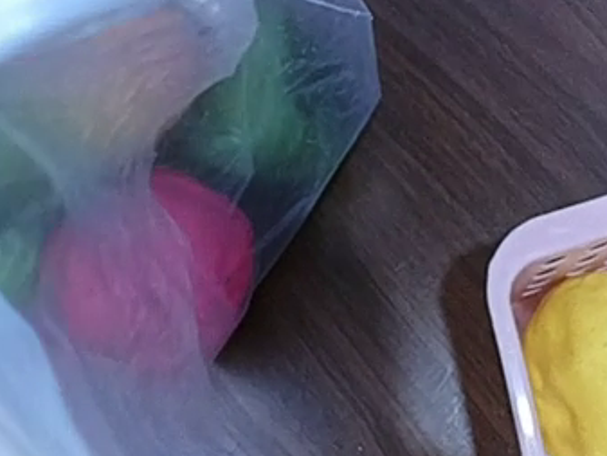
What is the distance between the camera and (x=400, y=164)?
0.255 metres

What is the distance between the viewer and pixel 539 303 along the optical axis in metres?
0.193

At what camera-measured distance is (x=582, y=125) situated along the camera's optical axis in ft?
0.794

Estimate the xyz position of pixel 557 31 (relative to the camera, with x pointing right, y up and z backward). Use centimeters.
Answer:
(11.7, 8.8, -25.3)

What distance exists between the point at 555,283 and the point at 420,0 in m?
0.147

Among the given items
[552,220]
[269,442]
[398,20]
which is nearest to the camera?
[552,220]

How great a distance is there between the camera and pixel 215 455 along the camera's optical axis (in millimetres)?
242

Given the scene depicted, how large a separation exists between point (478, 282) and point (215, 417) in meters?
0.121

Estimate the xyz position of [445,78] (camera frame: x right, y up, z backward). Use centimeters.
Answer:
(6.3, 6.5, -25.9)

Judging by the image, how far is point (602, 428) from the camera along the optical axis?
16.2 centimetres

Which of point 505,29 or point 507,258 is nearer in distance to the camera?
point 507,258

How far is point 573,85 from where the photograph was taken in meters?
0.246

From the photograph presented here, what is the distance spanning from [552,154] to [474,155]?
0.034 metres

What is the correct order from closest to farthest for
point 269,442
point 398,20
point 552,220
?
point 552,220, point 269,442, point 398,20

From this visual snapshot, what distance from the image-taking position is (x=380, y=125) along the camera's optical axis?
260mm

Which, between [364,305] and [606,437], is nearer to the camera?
[606,437]

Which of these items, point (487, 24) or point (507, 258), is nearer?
point (507, 258)

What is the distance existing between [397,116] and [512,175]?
56mm

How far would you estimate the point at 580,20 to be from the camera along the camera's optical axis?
251 mm

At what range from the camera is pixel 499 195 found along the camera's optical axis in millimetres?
244

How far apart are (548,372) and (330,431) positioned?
0.318 ft

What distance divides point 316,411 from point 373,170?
0.103m

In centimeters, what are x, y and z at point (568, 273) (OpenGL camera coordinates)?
(8.7, -1.5, -18.9)
